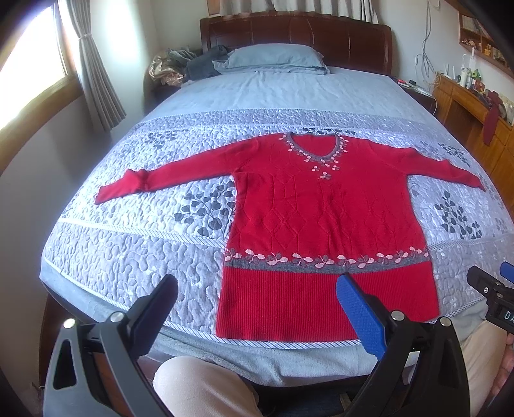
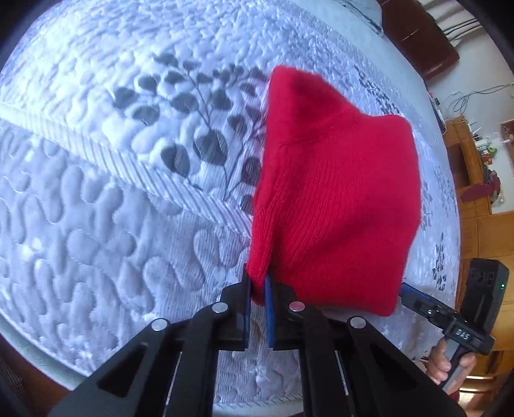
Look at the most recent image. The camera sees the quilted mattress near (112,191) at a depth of 9.7 centimeters.
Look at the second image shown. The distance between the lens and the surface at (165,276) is 10.7 centimeters.
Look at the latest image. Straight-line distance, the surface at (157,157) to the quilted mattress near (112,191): 3.7 centimeters.
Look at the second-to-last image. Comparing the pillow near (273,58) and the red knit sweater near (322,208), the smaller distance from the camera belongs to the red knit sweater.
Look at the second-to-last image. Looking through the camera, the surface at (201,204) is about 40.8 centimeters away.
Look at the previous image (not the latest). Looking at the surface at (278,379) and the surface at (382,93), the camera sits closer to the surface at (278,379).
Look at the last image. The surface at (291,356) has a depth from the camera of 14.0 centimeters.
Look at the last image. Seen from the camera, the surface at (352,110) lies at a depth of 16.9 centimeters.
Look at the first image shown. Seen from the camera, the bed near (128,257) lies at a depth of 32.6 centimeters.
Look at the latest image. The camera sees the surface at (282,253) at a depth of 12.5 centimeters.
